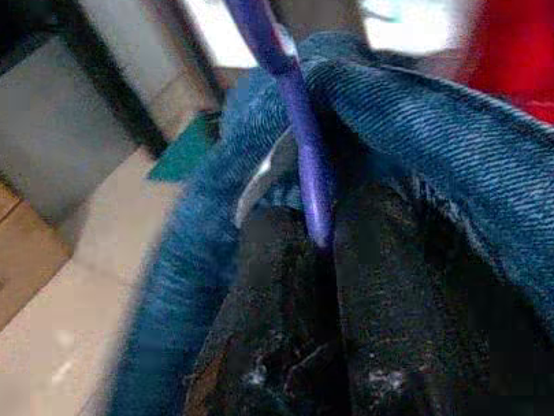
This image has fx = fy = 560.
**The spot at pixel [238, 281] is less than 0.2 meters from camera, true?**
yes

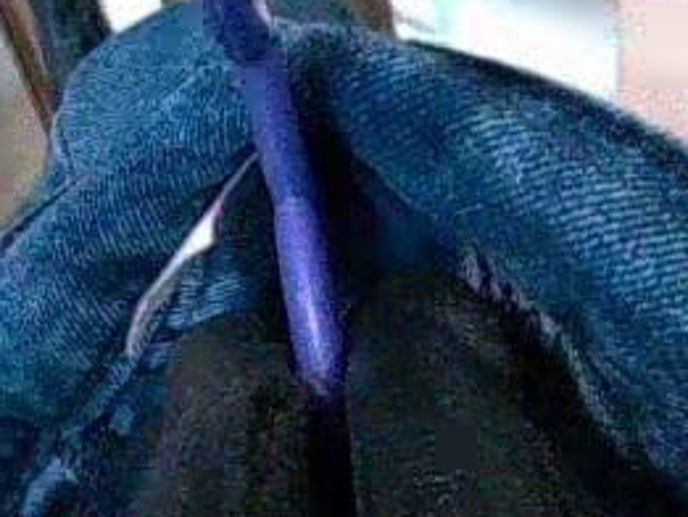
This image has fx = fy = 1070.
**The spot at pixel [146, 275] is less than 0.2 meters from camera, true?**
yes

